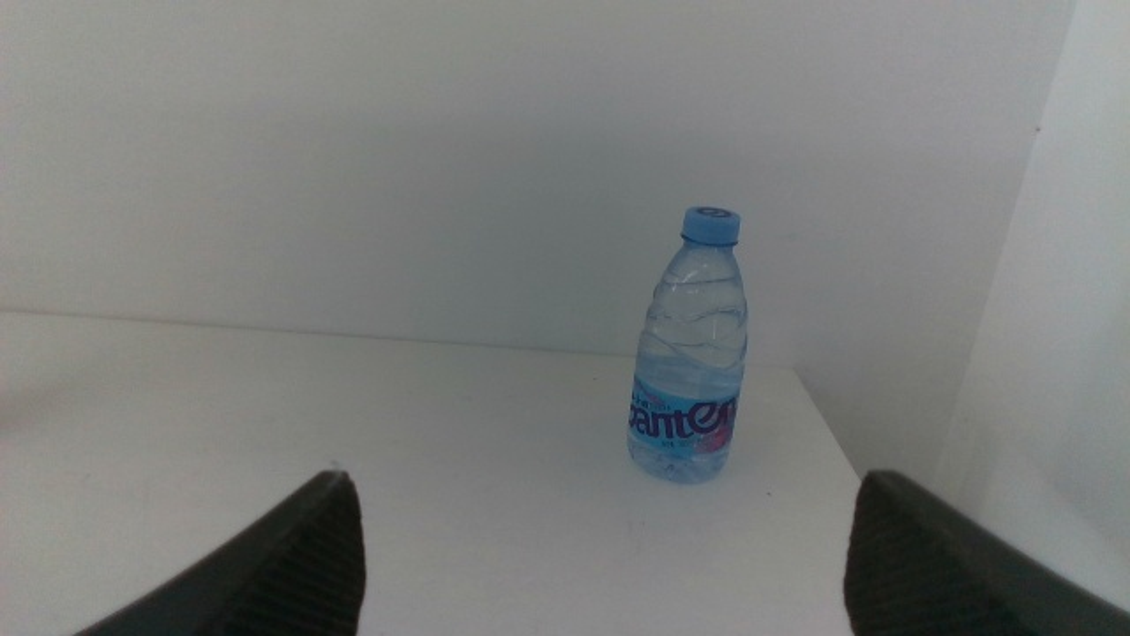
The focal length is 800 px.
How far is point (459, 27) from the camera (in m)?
0.56
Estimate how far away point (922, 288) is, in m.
0.62
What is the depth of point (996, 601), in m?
0.08
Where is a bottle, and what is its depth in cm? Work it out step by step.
Location: (693, 336)
Edges: (639, 337), (744, 351)
Apparent size = √((744 - 639)² + (351 - 337)²) = 106 px
True size ≈ 6.0 cm
Depth = focal length · true size / apparent size = 800 · 6.0 / 106 = 45.3 cm
